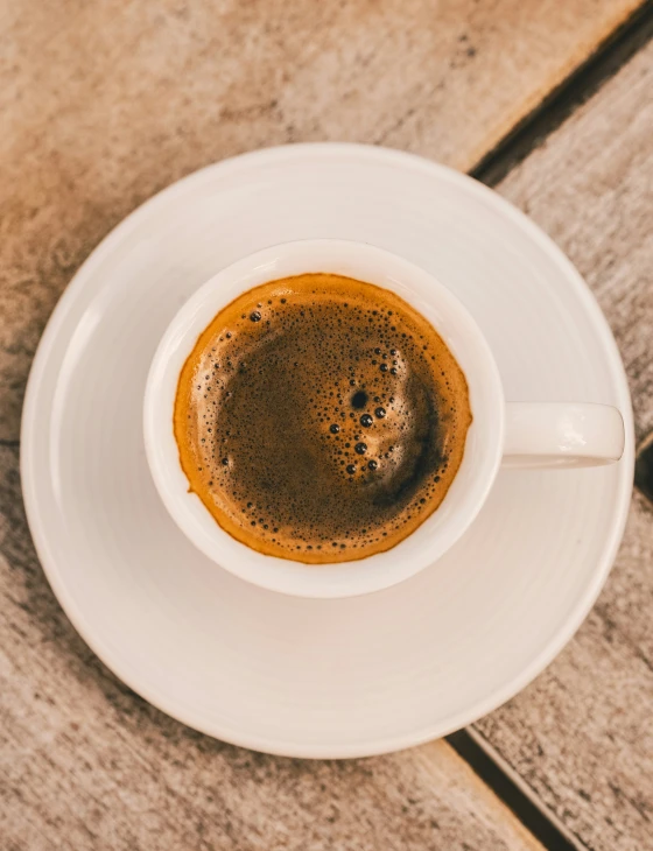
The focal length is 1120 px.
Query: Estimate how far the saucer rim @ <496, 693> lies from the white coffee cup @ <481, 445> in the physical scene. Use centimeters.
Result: 6.3 cm.
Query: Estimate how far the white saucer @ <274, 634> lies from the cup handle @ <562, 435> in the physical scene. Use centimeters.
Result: 8.6 cm.
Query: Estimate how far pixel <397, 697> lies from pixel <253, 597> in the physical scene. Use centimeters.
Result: 4.1 cm.
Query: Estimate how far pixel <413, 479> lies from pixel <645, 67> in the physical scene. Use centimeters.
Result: 12.4 cm.
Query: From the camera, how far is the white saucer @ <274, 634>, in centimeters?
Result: 26.8 cm.
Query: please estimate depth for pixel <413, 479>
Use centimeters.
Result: 26.7 cm.
